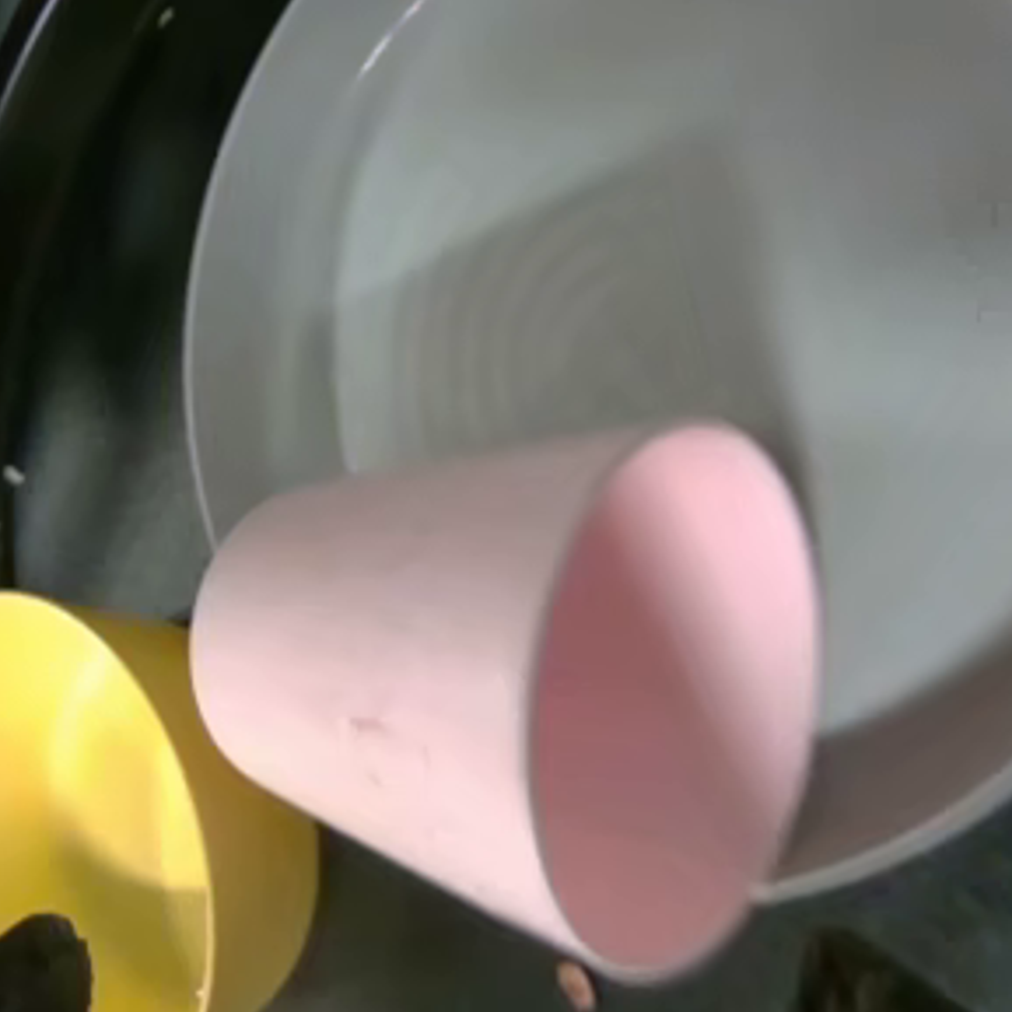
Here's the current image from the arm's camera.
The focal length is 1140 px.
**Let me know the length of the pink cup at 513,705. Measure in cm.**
10.0 cm

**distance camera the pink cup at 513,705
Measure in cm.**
13.5 cm

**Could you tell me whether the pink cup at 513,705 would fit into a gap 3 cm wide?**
No

